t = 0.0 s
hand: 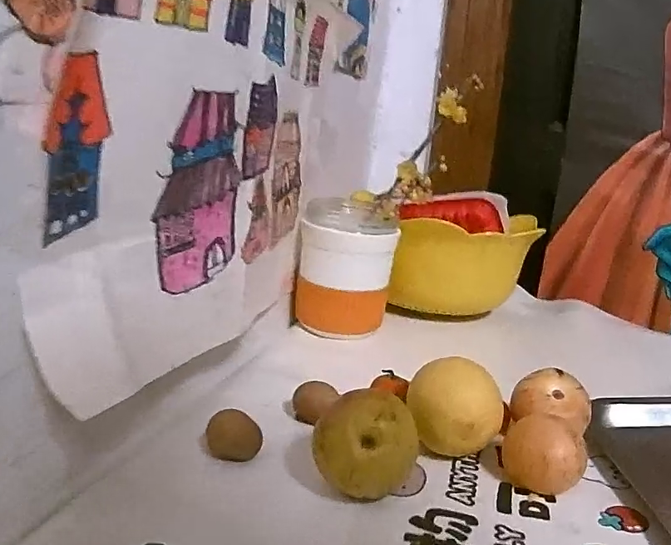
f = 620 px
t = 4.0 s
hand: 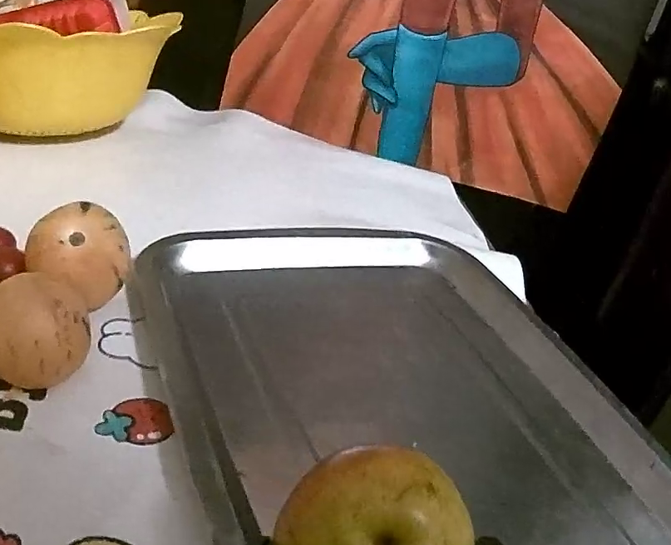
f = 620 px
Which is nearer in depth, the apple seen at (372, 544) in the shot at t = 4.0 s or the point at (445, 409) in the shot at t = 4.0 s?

the apple seen at (372, 544) in the shot at t = 4.0 s

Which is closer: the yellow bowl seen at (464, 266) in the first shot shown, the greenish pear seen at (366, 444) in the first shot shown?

the greenish pear

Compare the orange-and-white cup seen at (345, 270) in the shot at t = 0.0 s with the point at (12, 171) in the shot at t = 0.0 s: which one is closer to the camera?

the point at (12, 171) in the shot at t = 0.0 s

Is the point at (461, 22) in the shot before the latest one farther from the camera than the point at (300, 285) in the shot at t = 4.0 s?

yes

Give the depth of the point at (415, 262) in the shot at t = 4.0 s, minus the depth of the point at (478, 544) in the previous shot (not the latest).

0.132 m

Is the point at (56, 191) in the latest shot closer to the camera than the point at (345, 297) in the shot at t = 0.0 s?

yes

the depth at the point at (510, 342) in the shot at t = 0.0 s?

0.560 m

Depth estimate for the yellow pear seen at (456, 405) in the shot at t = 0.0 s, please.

0.319 m

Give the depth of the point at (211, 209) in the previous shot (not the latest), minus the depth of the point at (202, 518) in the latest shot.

0.165 m

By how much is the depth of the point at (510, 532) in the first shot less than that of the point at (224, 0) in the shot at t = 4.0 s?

0.521 m

